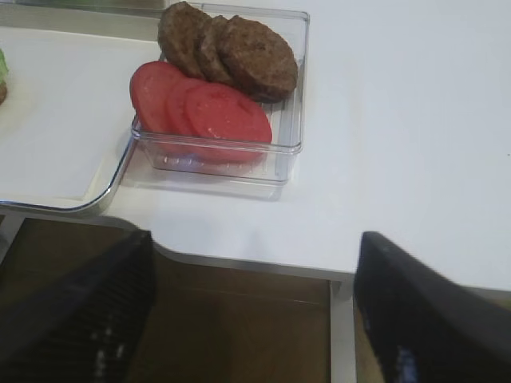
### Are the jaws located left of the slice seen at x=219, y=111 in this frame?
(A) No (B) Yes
(A) No

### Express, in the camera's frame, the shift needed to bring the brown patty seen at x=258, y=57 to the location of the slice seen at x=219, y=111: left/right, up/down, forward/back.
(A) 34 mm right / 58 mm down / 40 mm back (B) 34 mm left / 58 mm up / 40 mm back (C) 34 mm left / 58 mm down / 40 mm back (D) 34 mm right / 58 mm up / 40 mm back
(C) 34 mm left / 58 mm down / 40 mm back

